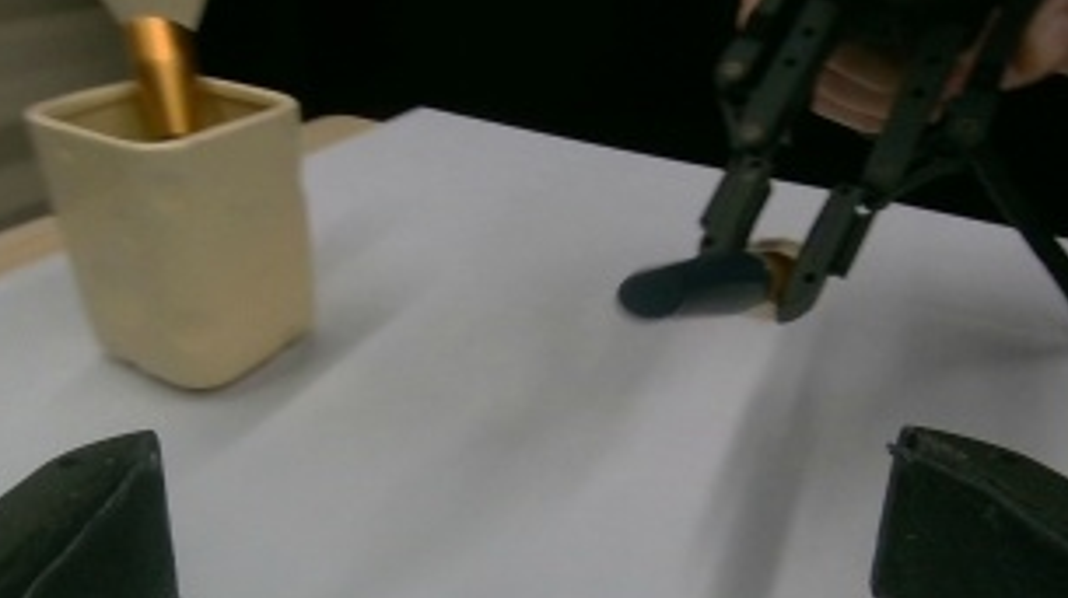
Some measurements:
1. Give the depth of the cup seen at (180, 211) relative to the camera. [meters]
0.273 meters or so.
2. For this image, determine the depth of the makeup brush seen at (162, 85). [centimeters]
Its depth is about 31.0 centimeters.
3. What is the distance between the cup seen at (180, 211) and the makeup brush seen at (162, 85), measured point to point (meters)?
Close to 0.075 meters.
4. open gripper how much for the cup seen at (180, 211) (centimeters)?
It's about 9.4 centimeters across.
